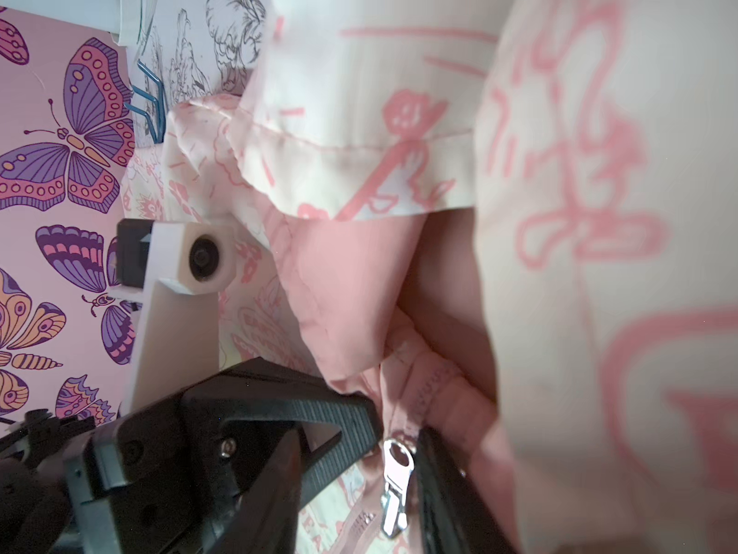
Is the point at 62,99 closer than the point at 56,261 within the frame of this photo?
Yes

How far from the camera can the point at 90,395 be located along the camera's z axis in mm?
690

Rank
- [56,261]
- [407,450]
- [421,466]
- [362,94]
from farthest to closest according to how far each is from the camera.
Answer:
[56,261]
[407,450]
[421,466]
[362,94]

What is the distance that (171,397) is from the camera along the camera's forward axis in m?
0.124

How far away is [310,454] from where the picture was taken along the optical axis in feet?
0.420

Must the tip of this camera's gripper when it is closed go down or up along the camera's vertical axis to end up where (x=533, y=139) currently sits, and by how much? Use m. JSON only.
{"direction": "up", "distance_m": 0.071}

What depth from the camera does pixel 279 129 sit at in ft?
0.235

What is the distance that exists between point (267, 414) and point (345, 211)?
0.091 meters

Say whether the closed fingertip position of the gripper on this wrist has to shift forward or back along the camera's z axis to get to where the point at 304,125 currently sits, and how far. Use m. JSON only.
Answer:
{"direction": "back", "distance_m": 0.030}

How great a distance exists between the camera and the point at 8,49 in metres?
0.424

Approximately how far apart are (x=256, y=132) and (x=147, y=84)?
0.445 m

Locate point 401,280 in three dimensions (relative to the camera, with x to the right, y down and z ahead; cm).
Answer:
(1.0, 0.1, 9.3)

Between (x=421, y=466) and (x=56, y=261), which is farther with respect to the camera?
(x=56, y=261)

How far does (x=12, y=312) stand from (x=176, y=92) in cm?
57.0

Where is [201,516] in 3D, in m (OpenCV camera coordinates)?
(-0.071, 0.094, 0.130)

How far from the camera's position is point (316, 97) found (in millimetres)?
62

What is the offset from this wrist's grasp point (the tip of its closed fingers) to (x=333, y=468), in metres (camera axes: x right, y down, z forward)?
(-0.011, 0.020, 0.026)

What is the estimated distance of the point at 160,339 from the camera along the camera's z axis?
0.142 meters

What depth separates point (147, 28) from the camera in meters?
0.348

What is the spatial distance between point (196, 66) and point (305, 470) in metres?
0.286

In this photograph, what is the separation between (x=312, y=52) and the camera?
2.36 inches

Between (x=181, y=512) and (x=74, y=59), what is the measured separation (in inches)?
26.29

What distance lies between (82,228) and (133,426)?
2.145ft

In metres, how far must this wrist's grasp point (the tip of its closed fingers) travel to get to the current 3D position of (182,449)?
0.081

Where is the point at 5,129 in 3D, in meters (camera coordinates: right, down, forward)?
(-0.558, -0.211, 0.451)

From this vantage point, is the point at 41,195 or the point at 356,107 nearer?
the point at 356,107

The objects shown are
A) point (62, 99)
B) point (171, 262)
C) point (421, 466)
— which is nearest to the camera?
point (421, 466)
